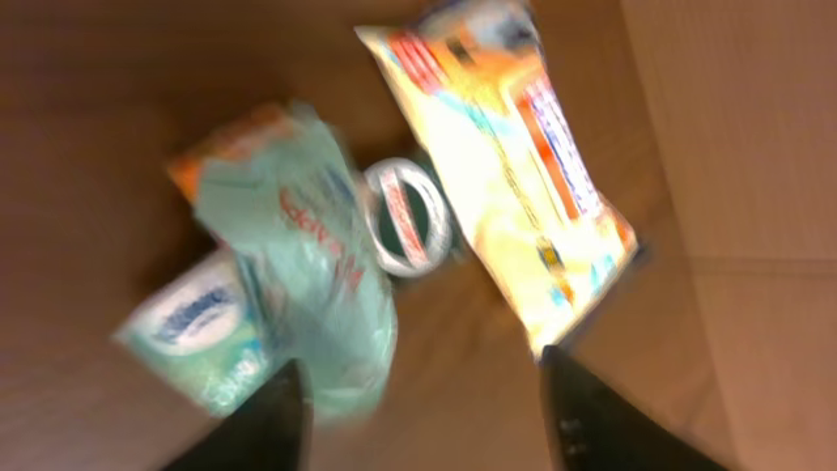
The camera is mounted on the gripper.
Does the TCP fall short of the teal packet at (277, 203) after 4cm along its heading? yes
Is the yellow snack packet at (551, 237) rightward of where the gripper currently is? yes
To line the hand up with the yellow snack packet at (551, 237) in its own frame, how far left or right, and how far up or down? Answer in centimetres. right: 8.1cm, down: 3.6cm
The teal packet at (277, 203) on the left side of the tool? yes
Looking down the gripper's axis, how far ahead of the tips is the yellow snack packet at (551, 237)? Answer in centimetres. about 15.9cm
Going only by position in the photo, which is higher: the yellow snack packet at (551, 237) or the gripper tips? the yellow snack packet at (551, 237)
